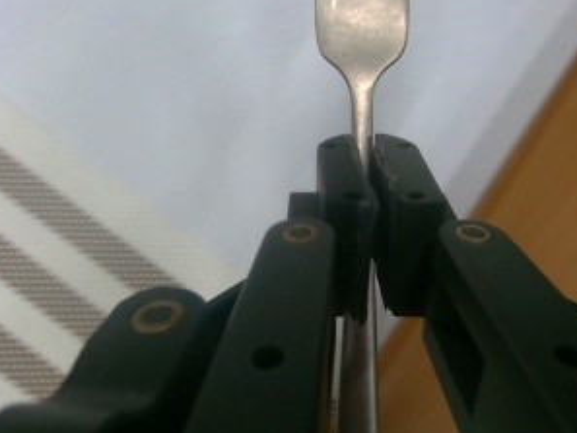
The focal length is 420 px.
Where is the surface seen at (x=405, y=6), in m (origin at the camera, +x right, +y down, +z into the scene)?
(0.031, -0.056, 0.109)

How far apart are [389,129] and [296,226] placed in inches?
3.59

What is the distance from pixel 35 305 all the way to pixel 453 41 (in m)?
0.180

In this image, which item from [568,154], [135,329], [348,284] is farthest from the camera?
[568,154]

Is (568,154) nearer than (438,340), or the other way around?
(438,340)

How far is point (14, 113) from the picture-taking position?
0.523 feet

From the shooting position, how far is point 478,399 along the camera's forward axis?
6.2cm

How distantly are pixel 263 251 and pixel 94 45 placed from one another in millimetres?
129

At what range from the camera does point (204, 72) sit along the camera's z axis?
0.161 metres

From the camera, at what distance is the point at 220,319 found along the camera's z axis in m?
0.071

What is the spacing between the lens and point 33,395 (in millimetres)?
148

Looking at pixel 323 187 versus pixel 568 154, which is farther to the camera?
pixel 568 154

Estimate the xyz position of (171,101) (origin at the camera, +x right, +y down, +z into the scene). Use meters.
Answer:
(-0.042, -0.042, 0.159)

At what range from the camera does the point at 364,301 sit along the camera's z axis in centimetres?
9.1

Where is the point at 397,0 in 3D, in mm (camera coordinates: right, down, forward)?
(29, -58, 109)

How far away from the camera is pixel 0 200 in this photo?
156 millimetres

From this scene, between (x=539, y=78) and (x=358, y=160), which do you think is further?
(x=539, y=78)

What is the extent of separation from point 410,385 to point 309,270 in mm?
99

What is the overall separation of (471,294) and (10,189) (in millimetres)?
157

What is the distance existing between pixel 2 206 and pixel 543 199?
0.640 ft

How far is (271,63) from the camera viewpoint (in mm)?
161

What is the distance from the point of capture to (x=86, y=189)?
15.6cm

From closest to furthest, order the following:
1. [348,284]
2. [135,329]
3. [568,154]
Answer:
[135,329]
[348,284]
[568,154]
